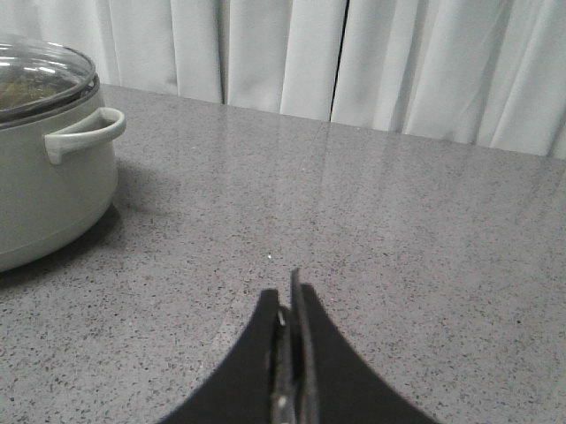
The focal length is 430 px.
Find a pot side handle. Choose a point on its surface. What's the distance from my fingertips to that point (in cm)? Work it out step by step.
Where the fingertips would meet: at (291, 321), depth ≈ 11.7 cm
Pot side handle: at (65, 140), depth ≈ 33.2 cm
Ahead = object depth - fingertip depth = 33.2 - 11.7 = 21.5 cm
Right of the fingertips ≈ -16.5 cm
Down from the fingertips ≈ -7.8 cm
Straight-line distance = √(ahead² + right² + down²) = √(21.5² + (-16.5)² + (-7.8)²) = 28.2 cm
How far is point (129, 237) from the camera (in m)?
0.429
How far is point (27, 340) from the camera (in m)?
0.315
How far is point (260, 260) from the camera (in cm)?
41.5
